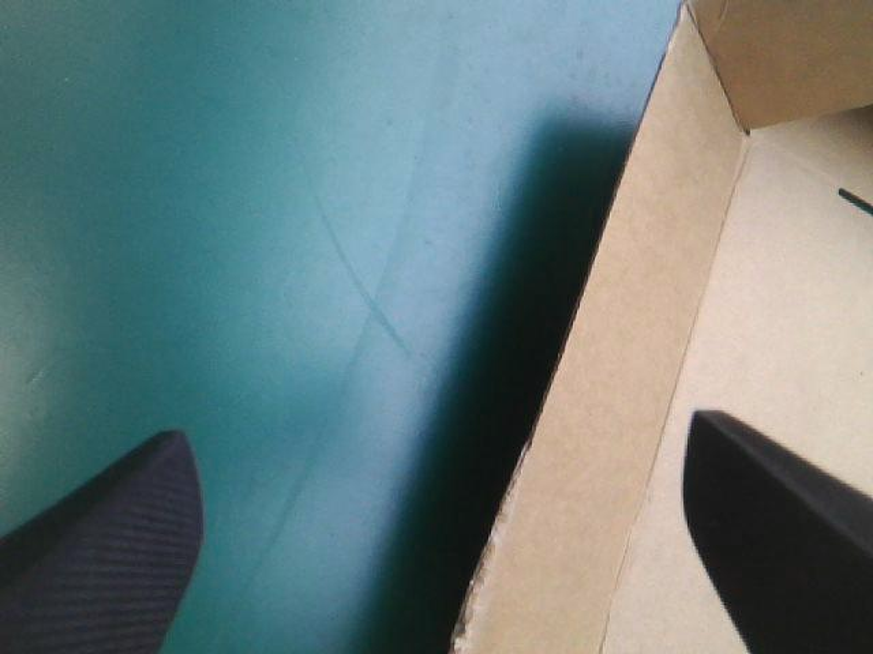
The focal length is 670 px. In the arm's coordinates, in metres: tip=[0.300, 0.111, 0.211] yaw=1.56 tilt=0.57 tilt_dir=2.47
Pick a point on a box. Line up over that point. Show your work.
Box: pixel (726, 300)
Where the gripper would land: (295, 409)
Gap right in the image: about 0.204 m
Gap up in the image: about 0.041 m
Image right, in the arm's axes = (cos(yaw), sin(yaw)) = (cos(1.56), sin(1.56)) = (0.011, 1.000)
Image up, in the arm's axes = (-sin(yaw), cos(yaw)) = (-1.000, 0.011)
Move = gap right * image right + gap up * image up = 0.204 * (0.011, 1.000) + 0.041 * (-1.000, 0.011) = (-0.039, 0.204) m
Goal = tip + move = (0.300, 0.111) + (-0.039, 0.204) = (0.261, 0.315) m
Length of the move = sqrt((-0.039)^2 + 0.204^2) = 0.208 m
Lined up before the move (within 0.02 m)? 0.208 >= 0.02, so no
